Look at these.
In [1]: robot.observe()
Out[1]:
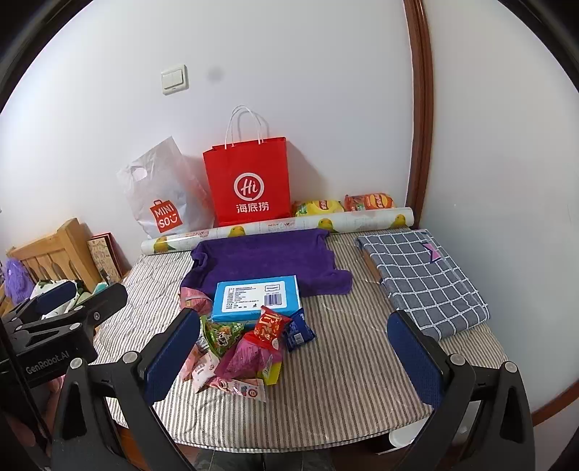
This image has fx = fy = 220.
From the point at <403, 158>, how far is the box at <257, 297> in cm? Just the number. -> 69.5
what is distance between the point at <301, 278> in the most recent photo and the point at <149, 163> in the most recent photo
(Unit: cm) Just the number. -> 48.3
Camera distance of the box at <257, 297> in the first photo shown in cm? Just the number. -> 38.4
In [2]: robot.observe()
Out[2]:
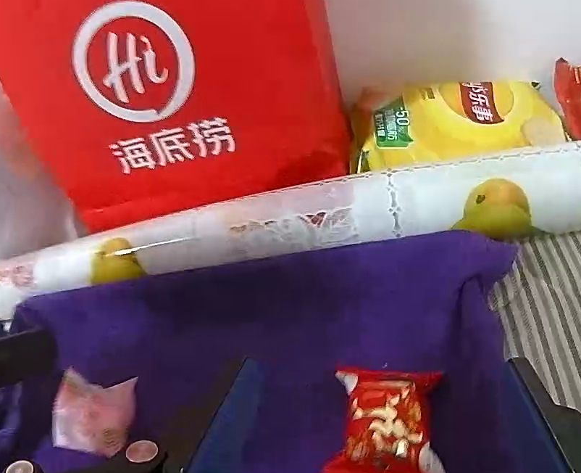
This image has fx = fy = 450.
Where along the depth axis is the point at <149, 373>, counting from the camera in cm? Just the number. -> 27.2
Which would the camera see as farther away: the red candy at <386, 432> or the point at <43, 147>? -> point at <43, 147>
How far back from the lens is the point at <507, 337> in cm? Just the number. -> 22.8
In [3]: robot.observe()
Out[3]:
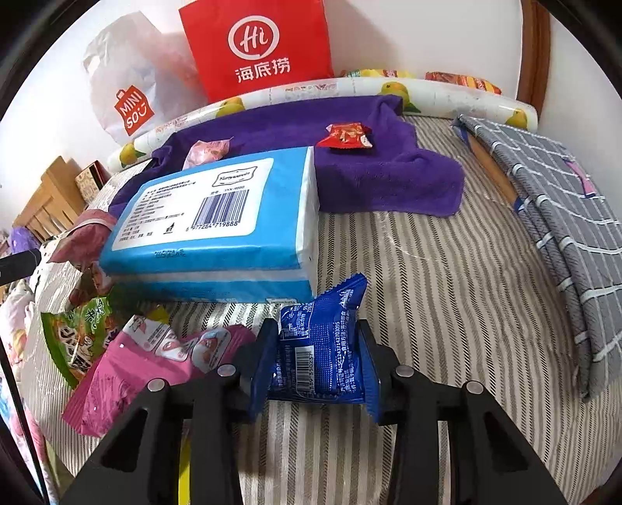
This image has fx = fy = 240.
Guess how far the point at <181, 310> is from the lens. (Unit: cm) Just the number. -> 15.0
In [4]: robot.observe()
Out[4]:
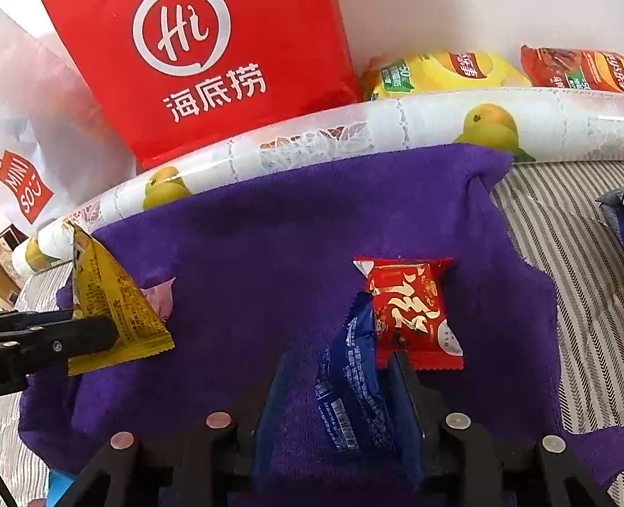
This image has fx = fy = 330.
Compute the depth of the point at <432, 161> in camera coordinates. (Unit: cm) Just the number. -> 19.1
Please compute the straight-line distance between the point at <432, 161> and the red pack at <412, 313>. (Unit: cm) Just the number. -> 10.3
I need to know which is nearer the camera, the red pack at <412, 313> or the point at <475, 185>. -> red pack at <412, 313>
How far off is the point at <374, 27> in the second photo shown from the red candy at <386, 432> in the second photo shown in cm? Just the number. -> 30.3
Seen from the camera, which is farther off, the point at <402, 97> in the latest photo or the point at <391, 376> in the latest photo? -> point at <402, 97> in the latest photo
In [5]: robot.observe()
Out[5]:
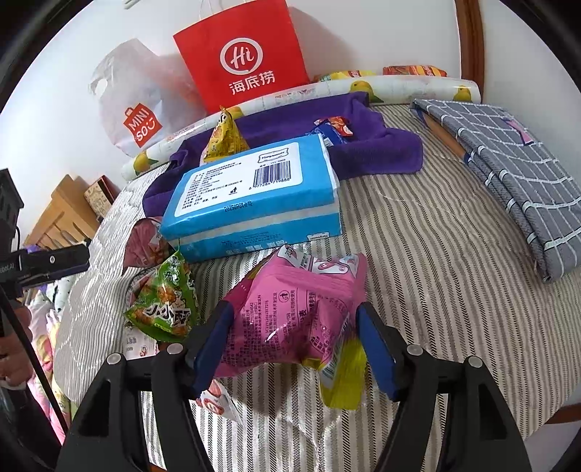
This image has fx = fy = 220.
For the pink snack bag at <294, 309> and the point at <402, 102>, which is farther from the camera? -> point at <402, 102>
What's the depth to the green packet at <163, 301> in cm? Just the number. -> 14.7
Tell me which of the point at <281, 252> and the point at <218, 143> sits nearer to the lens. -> point at <281, 252>
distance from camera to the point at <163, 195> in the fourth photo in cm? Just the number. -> 24.3
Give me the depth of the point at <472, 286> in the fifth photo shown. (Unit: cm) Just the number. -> 13.0
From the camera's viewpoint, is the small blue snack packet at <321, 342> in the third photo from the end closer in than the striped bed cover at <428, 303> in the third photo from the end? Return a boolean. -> true
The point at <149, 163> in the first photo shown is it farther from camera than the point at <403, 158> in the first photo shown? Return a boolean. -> false
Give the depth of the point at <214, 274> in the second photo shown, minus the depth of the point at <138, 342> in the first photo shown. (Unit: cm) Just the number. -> -7.5
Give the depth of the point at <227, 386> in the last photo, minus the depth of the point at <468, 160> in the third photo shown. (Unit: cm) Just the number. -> -8.5
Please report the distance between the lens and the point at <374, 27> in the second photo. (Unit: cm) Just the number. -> 33.6
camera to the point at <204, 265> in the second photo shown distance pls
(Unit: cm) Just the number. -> 27.9
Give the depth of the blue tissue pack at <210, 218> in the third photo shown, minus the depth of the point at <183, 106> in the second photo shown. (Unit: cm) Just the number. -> -15.8
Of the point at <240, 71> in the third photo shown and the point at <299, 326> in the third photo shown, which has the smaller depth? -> point at <299, 326> in the third photo shown
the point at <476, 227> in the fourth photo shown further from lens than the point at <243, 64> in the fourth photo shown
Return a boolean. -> false
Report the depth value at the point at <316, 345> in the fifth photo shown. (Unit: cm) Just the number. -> 9.6
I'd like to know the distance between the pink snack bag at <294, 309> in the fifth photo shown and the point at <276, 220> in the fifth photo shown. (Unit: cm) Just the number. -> 8.8
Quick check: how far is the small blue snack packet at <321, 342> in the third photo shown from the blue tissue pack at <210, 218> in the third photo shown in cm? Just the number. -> 8.2
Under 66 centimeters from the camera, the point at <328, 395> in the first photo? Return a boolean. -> true
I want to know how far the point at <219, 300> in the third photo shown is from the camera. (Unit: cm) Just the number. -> 14.5
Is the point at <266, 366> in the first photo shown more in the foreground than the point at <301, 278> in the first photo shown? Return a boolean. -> true
